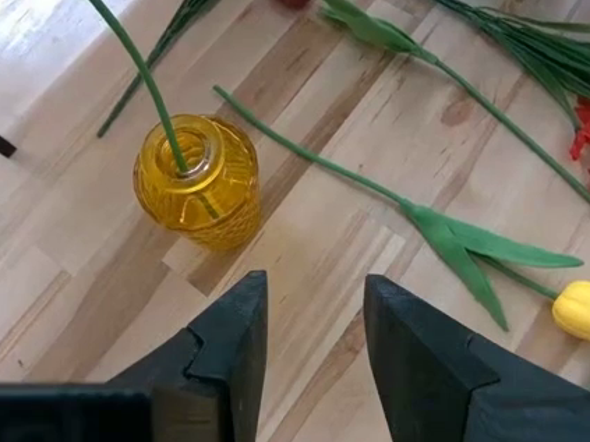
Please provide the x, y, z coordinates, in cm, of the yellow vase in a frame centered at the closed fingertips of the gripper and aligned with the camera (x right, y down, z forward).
(-5.4, -3.7, 12.9)

